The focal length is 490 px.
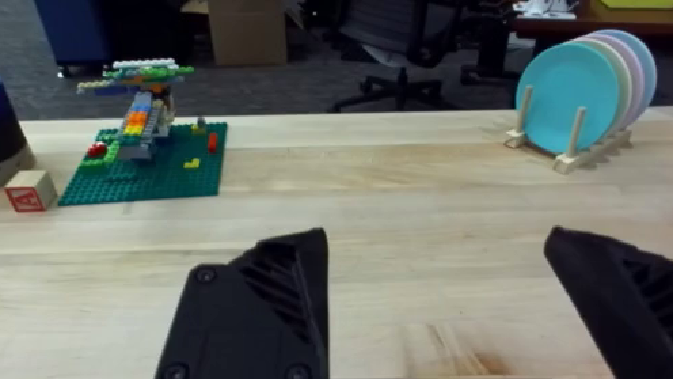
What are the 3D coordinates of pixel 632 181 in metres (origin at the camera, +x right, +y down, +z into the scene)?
(0.313, -0.008, 0.529)

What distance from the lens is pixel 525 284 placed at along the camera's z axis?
15.96 inches

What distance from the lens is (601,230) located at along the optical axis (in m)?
0.463

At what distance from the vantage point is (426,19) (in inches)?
84.36

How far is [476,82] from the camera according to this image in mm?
3008

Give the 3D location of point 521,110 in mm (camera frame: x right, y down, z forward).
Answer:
(212, -90, 573)

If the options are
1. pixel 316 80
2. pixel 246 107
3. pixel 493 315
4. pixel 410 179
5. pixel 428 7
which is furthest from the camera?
pixel 316 80

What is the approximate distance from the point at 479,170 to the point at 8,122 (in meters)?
0.511

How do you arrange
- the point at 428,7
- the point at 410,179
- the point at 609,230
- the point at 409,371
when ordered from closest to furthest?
1. the point at 409,371
2. the point at 609,230
3. the point at 410,179
4. the point at 428,7

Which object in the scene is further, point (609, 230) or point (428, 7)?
point (428, 7)

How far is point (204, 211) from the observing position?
0.490 metres

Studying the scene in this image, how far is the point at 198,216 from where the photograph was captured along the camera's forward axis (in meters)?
0.484

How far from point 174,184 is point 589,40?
46.6 centimetres

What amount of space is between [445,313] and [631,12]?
1.366 metres

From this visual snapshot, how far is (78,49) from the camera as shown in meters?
3.048

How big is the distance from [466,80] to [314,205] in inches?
107.08

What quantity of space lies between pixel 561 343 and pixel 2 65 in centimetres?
391.6

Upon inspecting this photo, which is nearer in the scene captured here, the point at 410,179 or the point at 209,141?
the point at 410,179

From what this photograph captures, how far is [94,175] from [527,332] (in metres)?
0.461

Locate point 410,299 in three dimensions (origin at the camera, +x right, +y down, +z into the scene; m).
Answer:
(0.059, 0.088, 0.393)

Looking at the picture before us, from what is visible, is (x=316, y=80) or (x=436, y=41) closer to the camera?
(x=436, y=41)

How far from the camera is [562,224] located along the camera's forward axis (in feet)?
1.545

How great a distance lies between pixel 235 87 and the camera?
296.5 centimetres
